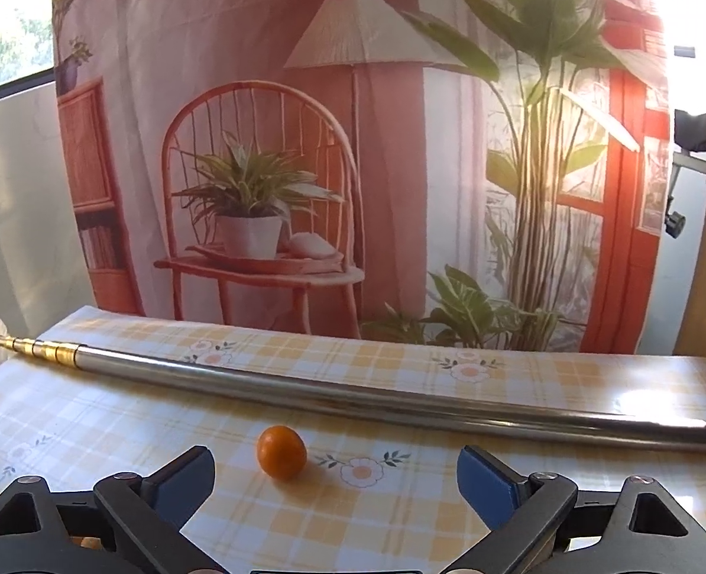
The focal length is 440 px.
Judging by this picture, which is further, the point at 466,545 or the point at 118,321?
the point at 118,321

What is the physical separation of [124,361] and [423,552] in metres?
0.347

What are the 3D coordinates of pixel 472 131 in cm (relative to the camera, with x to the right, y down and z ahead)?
(17.9, -23.8, 62.2)

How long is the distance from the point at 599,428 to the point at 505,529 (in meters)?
0.288

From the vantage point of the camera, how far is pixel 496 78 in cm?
57.9

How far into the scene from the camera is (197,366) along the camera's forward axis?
1.282ft

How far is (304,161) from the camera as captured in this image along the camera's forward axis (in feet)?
2.383

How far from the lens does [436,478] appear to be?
0.289 m

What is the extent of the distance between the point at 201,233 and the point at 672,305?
0.878 meters

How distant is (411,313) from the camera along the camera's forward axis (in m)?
0.782

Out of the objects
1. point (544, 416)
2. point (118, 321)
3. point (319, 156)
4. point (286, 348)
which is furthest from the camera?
point (319, 156)

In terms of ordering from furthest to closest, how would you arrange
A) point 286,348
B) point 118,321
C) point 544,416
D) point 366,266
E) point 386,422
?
point 366,266, point 118,321, point 286,348, point 386,422, point 544,416

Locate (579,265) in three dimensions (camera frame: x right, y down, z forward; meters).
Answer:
(0.352, -0.043, 0.629)

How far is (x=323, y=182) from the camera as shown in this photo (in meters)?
0.734

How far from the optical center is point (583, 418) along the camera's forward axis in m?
0.300

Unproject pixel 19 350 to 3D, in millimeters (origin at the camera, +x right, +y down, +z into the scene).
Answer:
(-453, 70, 475)

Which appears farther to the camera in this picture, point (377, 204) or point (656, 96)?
point (377, 204)

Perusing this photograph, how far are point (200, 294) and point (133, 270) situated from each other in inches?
7.32

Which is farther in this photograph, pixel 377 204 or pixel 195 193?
pixel 195 193

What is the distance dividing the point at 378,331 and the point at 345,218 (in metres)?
0.215

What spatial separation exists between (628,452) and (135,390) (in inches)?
18.07

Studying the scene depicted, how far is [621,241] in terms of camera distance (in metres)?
0.594

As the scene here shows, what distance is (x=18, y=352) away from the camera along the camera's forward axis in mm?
482
